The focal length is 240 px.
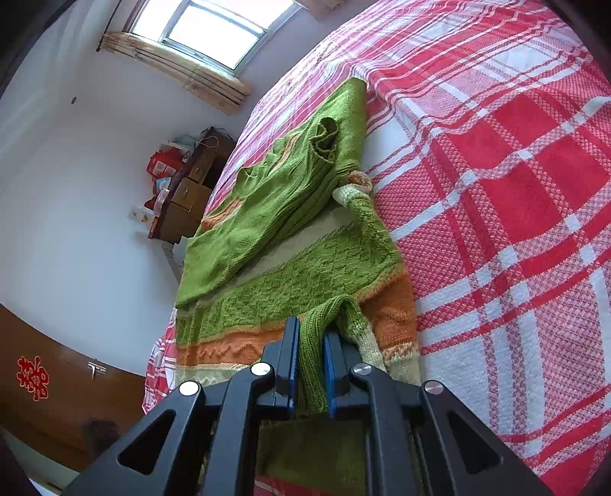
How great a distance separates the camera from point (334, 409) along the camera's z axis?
0.064 metres

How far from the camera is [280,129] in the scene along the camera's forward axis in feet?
1.295

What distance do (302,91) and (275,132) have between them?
0.138 m

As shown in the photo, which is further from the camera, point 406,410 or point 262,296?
point 262,296

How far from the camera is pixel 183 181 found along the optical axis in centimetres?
160.9

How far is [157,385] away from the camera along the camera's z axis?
391 millimetres

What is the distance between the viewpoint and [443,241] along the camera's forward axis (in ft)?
0.304

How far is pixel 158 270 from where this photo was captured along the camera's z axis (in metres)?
1.767

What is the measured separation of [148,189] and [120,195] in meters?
0.311

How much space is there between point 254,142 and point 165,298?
174.0 cm

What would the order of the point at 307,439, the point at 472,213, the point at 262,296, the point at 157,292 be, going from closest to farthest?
the point at 472,213
the point at 307,439
the point at 262,296
the point at 157,292

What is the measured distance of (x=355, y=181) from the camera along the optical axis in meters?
0.133

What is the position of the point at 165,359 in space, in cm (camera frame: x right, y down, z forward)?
(-30.4, 20.6, 40.3)

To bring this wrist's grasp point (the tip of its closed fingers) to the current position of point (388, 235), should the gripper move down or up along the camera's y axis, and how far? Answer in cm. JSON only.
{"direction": "up", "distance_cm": 4.9}

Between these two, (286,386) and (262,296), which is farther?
(262,296)

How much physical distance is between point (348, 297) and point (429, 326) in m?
0.039

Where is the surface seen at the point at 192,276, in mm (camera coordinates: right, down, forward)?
(-190, 23, 355)

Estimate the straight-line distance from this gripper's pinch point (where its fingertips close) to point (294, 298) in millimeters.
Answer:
30

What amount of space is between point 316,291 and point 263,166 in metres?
0.281

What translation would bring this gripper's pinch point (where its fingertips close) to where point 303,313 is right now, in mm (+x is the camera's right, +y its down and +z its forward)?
(-4, -5, 13)

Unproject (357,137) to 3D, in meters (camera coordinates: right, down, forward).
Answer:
(0.037, -0.093, 0.155)

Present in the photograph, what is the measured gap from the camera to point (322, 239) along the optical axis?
15.5 centimetres

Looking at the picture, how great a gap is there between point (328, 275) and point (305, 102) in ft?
1.251

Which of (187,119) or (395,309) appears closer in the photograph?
(395,309)

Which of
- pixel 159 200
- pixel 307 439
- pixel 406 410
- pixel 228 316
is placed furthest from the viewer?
pixel 159 200

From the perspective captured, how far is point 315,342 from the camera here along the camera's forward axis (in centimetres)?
10.0

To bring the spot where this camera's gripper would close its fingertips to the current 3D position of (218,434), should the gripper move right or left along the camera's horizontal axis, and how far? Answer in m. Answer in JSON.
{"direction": "left", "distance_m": 0.025}
